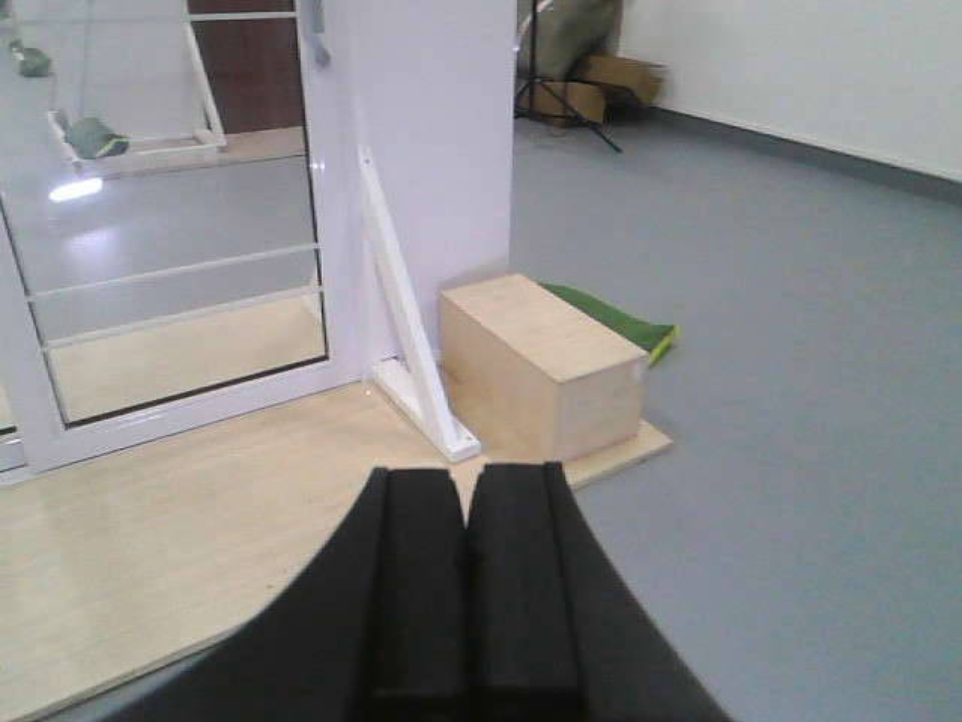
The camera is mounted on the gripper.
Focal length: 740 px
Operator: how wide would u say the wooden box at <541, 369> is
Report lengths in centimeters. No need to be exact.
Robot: I'd say 31cm.
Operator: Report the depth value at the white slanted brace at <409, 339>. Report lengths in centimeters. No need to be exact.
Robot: 158cm from the camera.
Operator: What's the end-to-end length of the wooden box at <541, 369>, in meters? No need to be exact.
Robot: It's 0.54m long.
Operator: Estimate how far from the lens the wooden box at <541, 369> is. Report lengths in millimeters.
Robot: I'd say 1495mm.
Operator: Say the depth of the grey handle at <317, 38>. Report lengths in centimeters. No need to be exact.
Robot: 145cm or so.
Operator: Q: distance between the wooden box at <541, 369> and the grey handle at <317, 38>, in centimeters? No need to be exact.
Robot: They're about 78cm apart.
